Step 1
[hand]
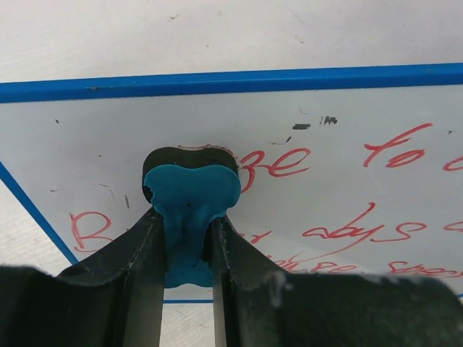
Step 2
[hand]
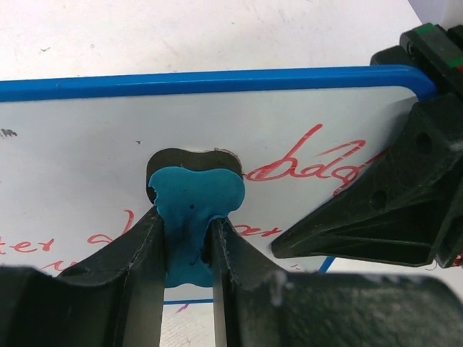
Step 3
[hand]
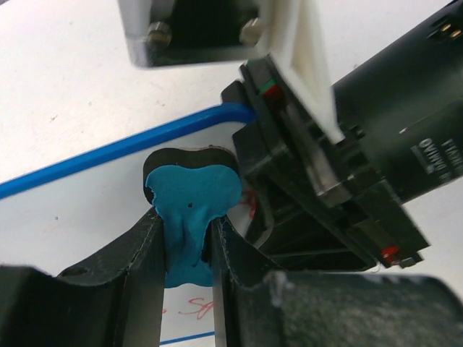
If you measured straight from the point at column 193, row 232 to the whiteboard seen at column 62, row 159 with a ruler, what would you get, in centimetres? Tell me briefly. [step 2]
About 6 cm, straight-line.
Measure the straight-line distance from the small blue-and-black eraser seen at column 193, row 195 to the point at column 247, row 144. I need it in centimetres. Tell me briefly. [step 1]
Just about 3 cm.
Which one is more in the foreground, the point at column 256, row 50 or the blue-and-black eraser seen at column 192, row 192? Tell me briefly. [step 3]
the point at column 256, row 50
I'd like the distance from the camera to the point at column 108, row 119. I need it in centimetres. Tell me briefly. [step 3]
I'd say 37 cm.
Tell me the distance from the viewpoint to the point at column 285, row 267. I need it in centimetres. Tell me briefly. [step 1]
It's roughly 21 cm from the lens.
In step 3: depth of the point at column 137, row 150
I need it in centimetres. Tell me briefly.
Estimated at 12 cm.
